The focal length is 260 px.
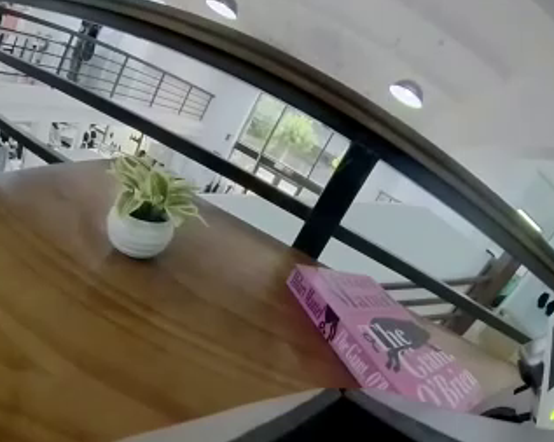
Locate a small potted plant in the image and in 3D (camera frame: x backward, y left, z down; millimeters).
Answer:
[142,219], at (-230, 118, -3)

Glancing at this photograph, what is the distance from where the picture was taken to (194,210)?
0.852 ft

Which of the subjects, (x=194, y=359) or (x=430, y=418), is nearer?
(x=430, y=418)

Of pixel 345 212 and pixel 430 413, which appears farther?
pixel 345 212

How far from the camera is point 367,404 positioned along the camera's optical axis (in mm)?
78

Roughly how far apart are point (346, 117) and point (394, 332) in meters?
0.363

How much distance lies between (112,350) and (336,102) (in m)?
0.454

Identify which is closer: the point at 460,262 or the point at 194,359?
the point at 194,359

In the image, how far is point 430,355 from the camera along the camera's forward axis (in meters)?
0.245

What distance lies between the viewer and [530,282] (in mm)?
2521

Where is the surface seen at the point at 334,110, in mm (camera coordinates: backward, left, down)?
(-446, -95, -196)

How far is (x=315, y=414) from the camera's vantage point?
76 mm

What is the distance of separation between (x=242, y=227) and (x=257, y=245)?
0.172 feet

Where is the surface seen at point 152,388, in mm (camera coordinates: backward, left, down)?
(-138, 79, 97)

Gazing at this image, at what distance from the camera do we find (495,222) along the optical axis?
420 millimetres

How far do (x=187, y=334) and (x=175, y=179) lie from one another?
139mm

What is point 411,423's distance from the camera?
0.061 metres

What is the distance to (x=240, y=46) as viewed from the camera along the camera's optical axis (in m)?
0.448
